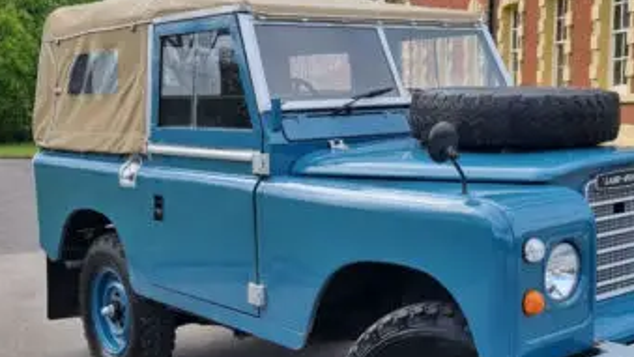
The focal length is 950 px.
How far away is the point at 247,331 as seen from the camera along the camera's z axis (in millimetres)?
4728

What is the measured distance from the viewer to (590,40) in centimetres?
2073

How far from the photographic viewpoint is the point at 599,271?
13.0 feet

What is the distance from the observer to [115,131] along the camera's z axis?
19.0ft

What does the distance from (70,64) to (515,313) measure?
4.16m

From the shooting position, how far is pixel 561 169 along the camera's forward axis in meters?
3.69

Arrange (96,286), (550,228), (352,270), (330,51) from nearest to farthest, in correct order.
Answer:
(550,228)
(352,270)
(330,51)
(96,286)

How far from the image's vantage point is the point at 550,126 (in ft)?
13.7

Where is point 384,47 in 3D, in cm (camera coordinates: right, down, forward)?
(36, -70, 520)

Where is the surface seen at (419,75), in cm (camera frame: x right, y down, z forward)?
(56, -56, 528)

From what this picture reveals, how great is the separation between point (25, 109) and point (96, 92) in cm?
3420

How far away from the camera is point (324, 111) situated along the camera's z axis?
4.77m

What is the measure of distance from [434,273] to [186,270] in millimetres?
1947

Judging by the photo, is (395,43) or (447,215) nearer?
(447,215)

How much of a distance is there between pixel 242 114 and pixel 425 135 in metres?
0.98

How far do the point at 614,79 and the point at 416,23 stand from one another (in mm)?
15539

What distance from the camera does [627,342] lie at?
3809 mm

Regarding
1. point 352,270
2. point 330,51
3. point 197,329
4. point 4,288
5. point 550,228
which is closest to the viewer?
point 550,228

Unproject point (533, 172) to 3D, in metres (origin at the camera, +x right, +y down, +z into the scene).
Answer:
(0.83, -0.02, 3.66)

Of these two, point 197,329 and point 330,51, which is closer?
point 330,51

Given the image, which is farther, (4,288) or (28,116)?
(28,116)

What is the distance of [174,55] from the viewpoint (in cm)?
535

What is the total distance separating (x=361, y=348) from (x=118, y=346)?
274 centimetres
